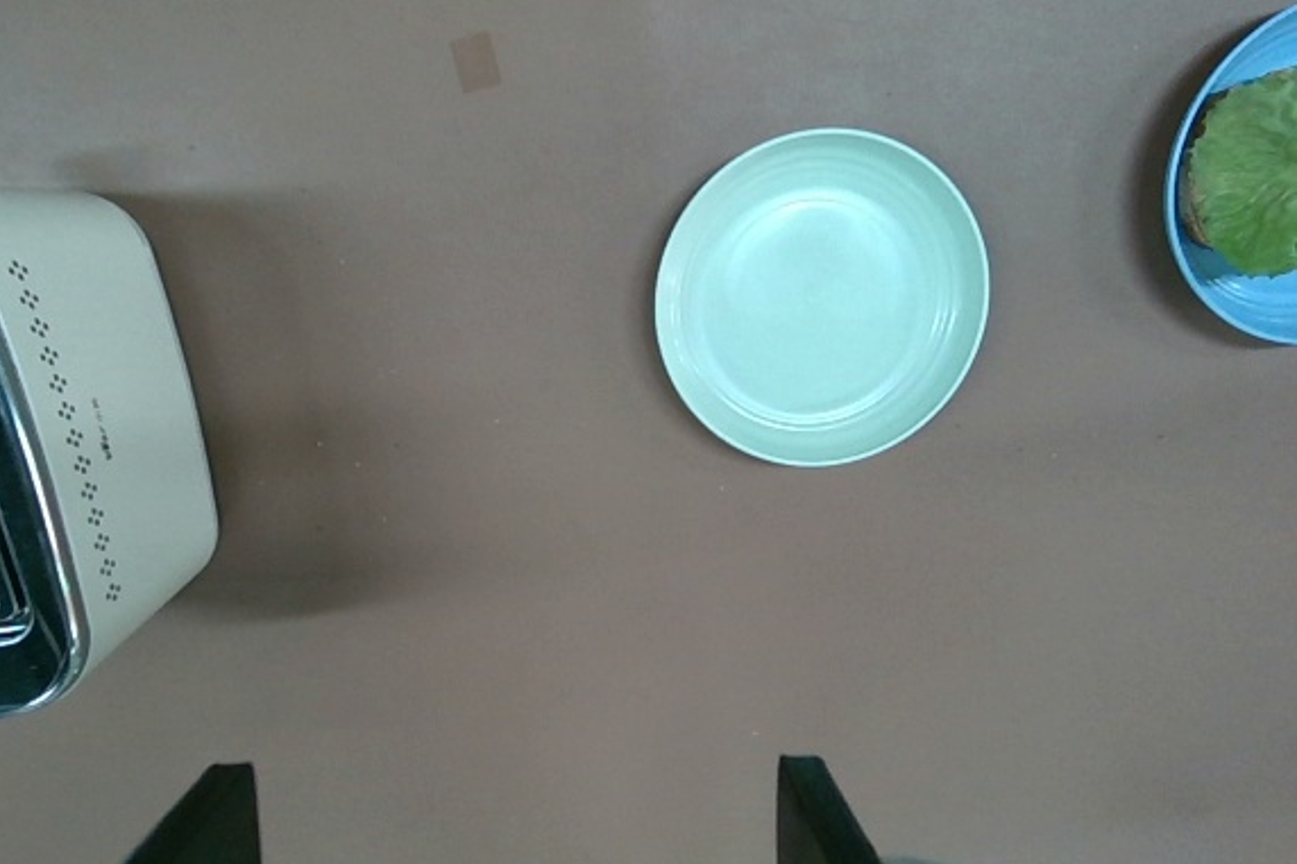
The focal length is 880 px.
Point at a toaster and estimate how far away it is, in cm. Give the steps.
Position in the image: (121, 441)
Opposite edges: (32, 193), (32, 708)
Apparent span = 708 - 193 = 515 px
Actual span ≈ 25.1 cm
Depth = focal length × actual span / apparent span = 880 × 25.1 / 515 = 42.9 cm
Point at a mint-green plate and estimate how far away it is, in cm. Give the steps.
Position in the image: (821, 300)
Opposite edges: (821, 128), (821, 466)
Apparent span = 466 - 128 = 338 px
Actual span ≈ 20.1 cm
Depth = focal length × actual span / apparent span = 880 × 20.1 / 338 = 52.3 cm
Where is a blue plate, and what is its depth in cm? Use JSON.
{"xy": [1207, 259], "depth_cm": 52.7}
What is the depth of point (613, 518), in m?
0.578
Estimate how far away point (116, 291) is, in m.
0.467
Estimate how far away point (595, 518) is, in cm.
57.8
